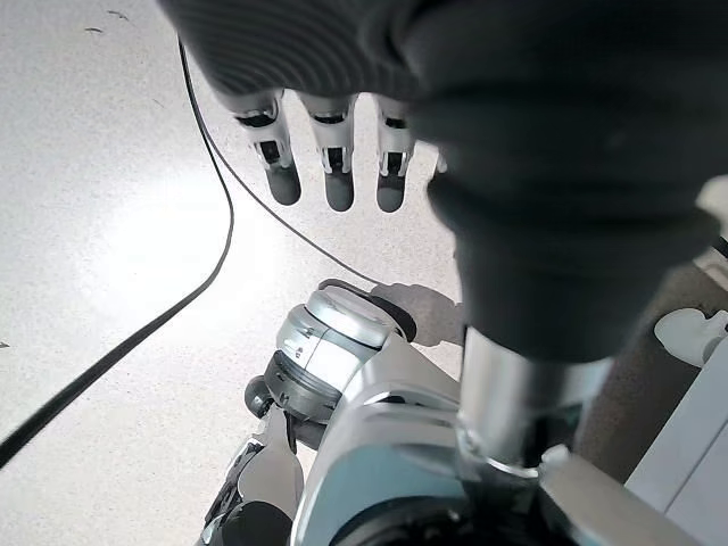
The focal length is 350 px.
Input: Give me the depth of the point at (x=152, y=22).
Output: 0.590 m
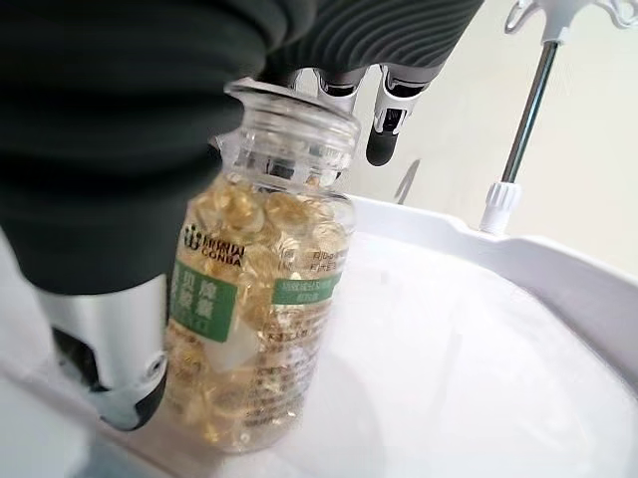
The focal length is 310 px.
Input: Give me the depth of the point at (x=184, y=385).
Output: 0.081 m
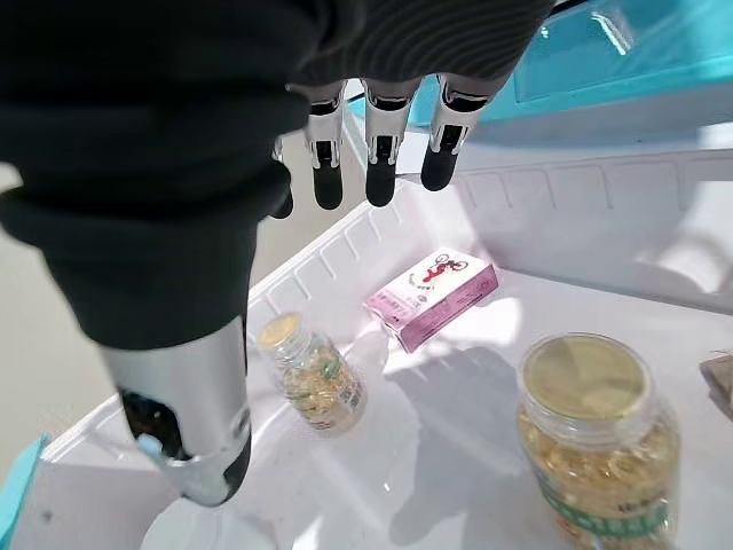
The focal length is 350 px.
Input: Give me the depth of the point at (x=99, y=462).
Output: 0.251 m
